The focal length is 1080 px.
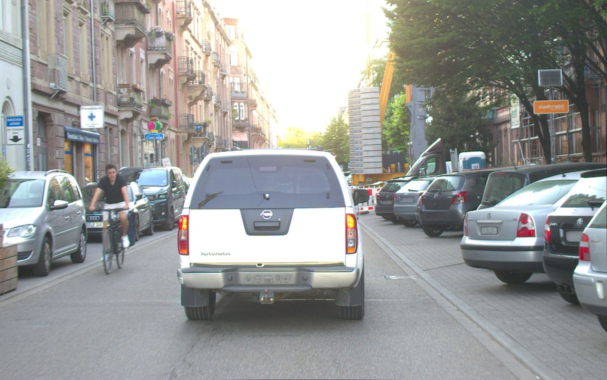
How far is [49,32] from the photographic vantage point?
32.7 meters

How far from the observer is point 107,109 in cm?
3825

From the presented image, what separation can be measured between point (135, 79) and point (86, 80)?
34.3 feet

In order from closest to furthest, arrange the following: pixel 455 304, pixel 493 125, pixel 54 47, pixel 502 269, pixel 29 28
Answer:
pixel 455 304
pixel 502 269
pixel 29 28
pixel 54 47
pixel 493 125

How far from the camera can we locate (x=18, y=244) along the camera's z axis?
14323 mm

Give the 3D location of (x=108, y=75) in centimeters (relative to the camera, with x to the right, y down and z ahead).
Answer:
(-739, -422, 4157)

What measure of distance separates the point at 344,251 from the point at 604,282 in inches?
95.9

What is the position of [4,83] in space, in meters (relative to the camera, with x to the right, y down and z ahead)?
(-7.68, -2.63, 28.01)

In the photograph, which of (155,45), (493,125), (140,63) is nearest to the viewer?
(140,63)

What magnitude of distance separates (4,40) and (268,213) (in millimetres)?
19862

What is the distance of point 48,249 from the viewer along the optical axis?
1629 cm

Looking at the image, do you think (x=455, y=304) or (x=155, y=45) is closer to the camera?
(x=455, y=304)

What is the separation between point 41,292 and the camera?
14.4 meters

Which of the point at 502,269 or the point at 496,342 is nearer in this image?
the point at 496,342

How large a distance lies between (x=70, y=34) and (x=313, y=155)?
87.7 feet

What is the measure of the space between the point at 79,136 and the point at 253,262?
26813 mm

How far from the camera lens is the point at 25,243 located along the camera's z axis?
15.4 metres

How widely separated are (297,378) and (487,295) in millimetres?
5915

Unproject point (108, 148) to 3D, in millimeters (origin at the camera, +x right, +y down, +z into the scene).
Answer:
(-7339, -1438, 41272)

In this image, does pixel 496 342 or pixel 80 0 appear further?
pixel 80 0

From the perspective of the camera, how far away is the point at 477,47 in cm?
3269

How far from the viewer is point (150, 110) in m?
48.4

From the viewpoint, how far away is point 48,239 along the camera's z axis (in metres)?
16.3
